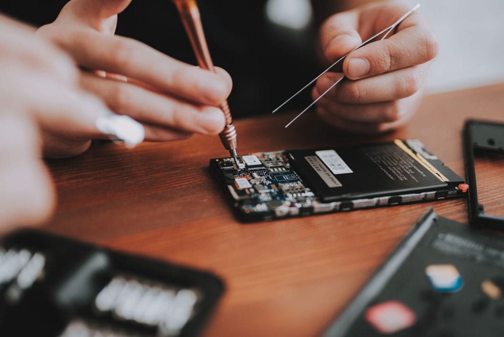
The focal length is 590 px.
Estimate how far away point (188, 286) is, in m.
0.23
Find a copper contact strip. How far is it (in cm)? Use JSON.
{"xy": [421, 160], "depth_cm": 32.0}
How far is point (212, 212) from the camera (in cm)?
27.9
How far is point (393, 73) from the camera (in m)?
0.33
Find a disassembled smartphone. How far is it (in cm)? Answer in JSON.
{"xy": [335, 179], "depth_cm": 29.2}
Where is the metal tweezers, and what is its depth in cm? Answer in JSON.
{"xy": [342, 59], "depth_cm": 32.2}
